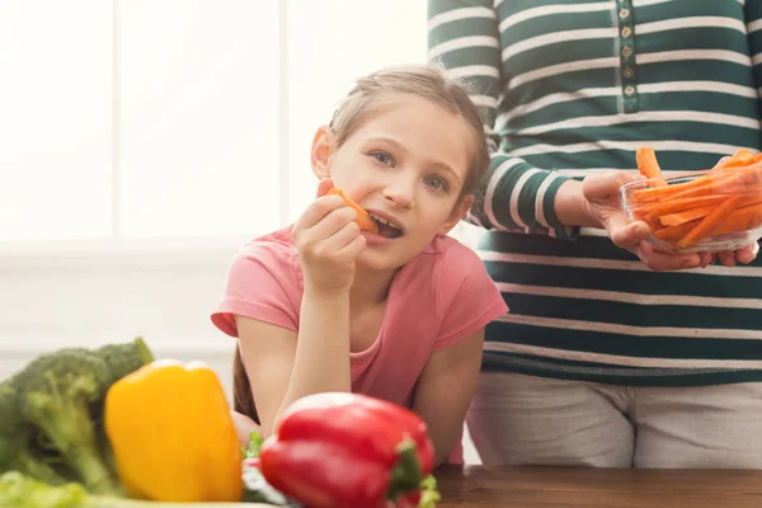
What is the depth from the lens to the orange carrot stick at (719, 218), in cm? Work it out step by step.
Edge pixels: (678, 241), (761, 217)
Real span parallel to the image plane ≈ 8.9 cm
Span in the image = √((761 − 678)² + (241 − 217)²) = 86 px
Focal length ≈ 750 px
Distance = focal length × real span ÷ span in the image = 750 × 8.9 ÷ 86 = 77.6 cm
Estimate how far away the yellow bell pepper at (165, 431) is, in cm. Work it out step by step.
Edge pixels: (173, 360), (173, 502)
Real span parallel to the image plane ≈ 8.5 cm
Span in the image = 502 − 360 = 142 px
Distance = focal length × real span ÷ span in the image = 750 × 8.5 ÷ 142 = 44.9 cm
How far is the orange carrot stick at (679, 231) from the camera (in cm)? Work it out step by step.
Edge pixels: (653, 233), (695, 227)
Real span parallel to the image plane ≈ 4.4 cm
Span in the image = √((695 − 653)² + (233 − 227)²) = 42 px
Distance = focal length × real span ÷ span in the image = 750 × 4.4 ÷ 42 = 78.6 cm
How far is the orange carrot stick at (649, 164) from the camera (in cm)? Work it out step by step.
Edge pixels: (641, 147), (656, 186)
Real span parallel to the image plane ≈ 4.7 cm
Span in the image = √((656 − 641)² + (186 − 147)²) = 42 px
Distance = focal length × real span ÷ span in the image = 750 × 4.7 ÷ 42 = 83.9 cm
